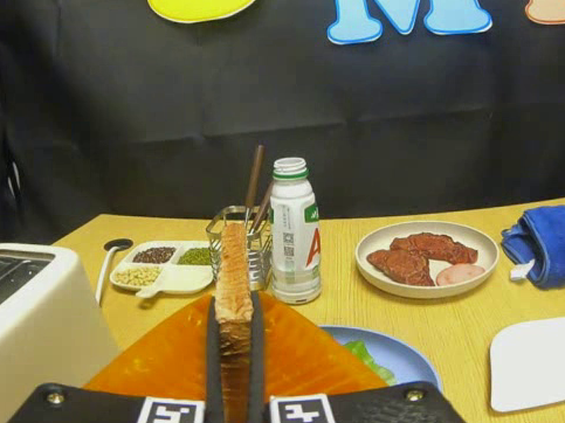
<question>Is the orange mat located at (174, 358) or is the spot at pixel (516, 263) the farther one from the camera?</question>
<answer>The spot at pixel (516, 263).</answer>
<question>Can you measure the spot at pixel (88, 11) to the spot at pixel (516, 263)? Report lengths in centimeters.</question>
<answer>101.3cm.</answer>
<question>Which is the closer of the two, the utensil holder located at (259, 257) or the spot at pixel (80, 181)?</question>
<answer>The utensil holder located at (259, 257).</answer>
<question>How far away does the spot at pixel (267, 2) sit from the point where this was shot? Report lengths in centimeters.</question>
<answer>67.0cm.</answer>
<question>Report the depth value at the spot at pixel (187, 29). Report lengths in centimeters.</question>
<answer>69.9cm.</answer>
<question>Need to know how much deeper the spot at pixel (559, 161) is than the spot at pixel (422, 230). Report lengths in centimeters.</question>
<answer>12.3cm.</answer>
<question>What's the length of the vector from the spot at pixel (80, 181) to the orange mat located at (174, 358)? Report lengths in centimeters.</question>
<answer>89.2cm.</answer>
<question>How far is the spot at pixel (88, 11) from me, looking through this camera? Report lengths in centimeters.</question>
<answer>68.2cm.</answer>
